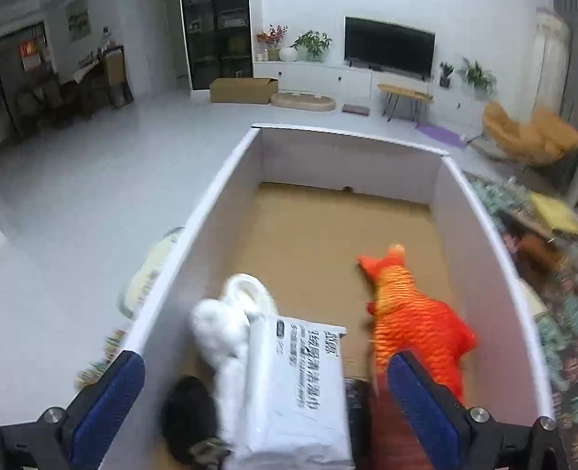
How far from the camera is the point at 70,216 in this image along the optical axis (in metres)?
1.33

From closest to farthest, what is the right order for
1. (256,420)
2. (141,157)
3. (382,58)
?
(256,420), (141,157), (382,58)

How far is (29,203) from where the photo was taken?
4.812ft

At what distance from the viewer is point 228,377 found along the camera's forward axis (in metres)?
0.16

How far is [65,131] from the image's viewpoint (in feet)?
8.57

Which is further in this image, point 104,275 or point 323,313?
point 104,275

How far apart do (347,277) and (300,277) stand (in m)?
0.05

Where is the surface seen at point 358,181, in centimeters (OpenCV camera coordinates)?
(11.0, -8.7, 44.5)

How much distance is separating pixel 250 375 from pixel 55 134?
405.9 centimetres

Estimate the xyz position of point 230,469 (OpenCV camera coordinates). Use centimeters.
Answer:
(-3.0, 12.6, 11.5)

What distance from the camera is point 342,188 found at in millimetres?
457

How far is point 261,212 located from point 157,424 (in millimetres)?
307

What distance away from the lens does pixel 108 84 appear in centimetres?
281.5

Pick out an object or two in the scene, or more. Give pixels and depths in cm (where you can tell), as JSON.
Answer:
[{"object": "white wipes pack", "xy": [298, 403]}, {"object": "orange fish toy", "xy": [414, 323], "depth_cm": 20.4}, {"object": "white-walled box", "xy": [223, 192]}, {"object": "red patterned pouch", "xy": [393, 449], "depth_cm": 12.7}]

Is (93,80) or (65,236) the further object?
(93,80)

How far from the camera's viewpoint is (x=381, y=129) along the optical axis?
2167 mm

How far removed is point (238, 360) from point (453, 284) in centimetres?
26.5

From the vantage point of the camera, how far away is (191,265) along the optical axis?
0.637 feet
